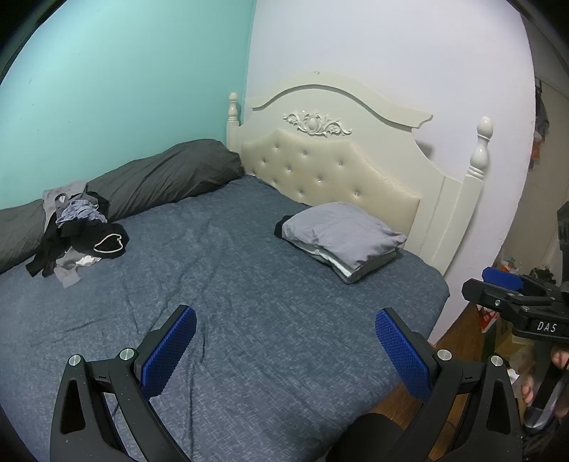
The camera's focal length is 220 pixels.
farther from lens, the point at 173,299 or the point at 201,150: The point at 201,150.
less depth (the point at 165,157 vs the point at 434,306): The point at 434,306.
measured distance the point at 434,306 to the point at 443,168: 487 mm.
the point at 356,109 distance from viewpoint: 709 mm.
the point at 356,109 / the point at 201,150 distance: 840 mm.
